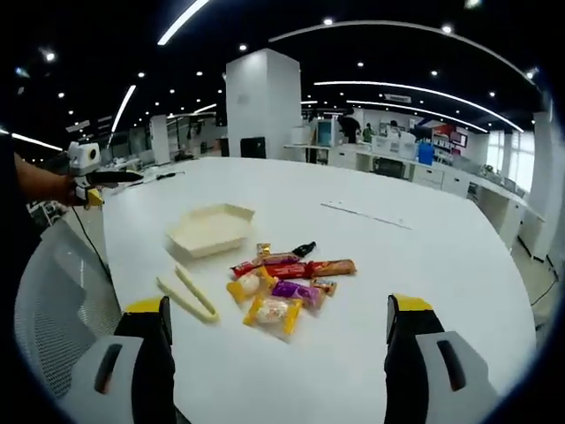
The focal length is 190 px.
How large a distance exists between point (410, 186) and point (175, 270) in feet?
3.329

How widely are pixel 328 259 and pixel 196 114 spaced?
22.238 ft

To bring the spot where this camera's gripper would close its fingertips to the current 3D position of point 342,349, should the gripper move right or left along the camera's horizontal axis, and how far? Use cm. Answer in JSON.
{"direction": "right", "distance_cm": 6.5}

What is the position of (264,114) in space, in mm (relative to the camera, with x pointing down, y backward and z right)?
(-1653, -2697, -232)

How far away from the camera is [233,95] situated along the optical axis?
2856 mm

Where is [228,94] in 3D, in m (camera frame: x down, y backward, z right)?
(-2.308, -2.907, -0.959)

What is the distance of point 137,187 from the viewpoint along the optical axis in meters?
0.926

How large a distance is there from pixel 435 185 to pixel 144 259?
258.0 cm

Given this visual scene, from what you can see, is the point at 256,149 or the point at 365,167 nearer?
the point at 365,167

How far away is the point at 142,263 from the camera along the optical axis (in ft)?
1.030

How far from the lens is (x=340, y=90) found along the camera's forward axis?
5082 mm

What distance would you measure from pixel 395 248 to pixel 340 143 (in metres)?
2.711

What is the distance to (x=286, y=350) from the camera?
0.181 meters

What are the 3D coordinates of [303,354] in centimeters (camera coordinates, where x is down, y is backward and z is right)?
(16.2, -17.4, 2.9)

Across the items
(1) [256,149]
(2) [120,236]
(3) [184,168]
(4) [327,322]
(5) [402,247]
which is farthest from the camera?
(1) [256,149]

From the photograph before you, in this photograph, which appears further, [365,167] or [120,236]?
[365,167]

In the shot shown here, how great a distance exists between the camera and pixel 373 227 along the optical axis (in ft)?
1.426

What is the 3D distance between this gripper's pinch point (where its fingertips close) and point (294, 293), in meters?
0.127

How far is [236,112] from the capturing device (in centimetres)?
297.0

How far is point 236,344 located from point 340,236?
1.028ft

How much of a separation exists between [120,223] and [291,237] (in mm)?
592

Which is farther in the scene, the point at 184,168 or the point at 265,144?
the point at 265,144

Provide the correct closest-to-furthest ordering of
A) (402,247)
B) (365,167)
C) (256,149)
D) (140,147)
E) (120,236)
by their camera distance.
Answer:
(402,247), (120,236), (365,167), (256,149), (140,147)

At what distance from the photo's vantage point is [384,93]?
438.9 cm

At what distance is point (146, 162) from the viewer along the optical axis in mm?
4699

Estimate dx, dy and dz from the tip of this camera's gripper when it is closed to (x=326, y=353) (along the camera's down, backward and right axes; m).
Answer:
(0.107, -0.044, 0.045)

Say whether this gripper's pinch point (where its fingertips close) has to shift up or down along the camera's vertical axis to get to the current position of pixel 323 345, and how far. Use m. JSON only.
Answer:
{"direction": "down", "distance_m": 0.102}
